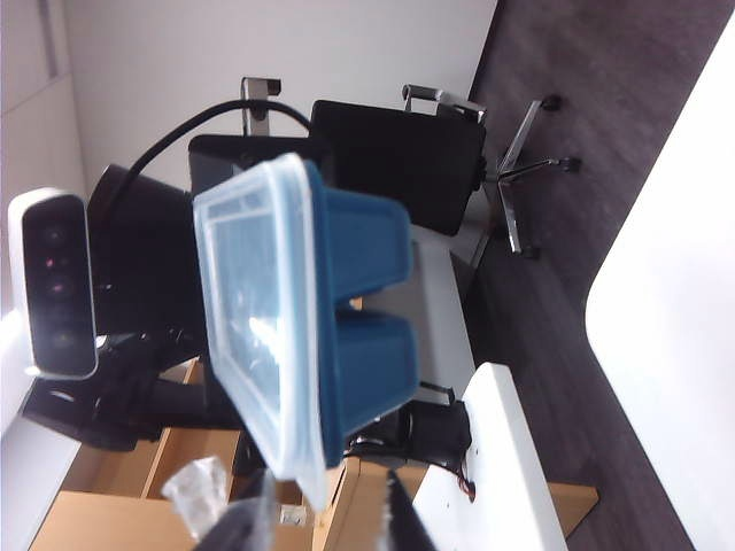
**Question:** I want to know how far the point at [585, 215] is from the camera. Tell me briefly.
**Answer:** The point at [585, 215] sits 1.83 m from the camera.

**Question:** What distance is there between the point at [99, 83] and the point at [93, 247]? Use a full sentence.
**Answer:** The point at [99, 83] and the point at [93, 247] are 3.58 m apart.

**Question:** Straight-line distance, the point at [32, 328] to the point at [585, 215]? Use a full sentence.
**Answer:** The distance of the point at [32, 328] from the point at [585, 215] is about 1.87 m.

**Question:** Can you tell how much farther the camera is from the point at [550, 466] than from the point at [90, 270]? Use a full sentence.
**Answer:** Behind the point at [90, 270], at a greater camera distance, sits the point at [550, 466], by 1.59 m.

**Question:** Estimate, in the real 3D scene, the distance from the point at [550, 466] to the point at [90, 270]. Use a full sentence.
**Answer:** The segment joining the point at [550, 466] and the point at [90, 270] has a length of 1.87 m.

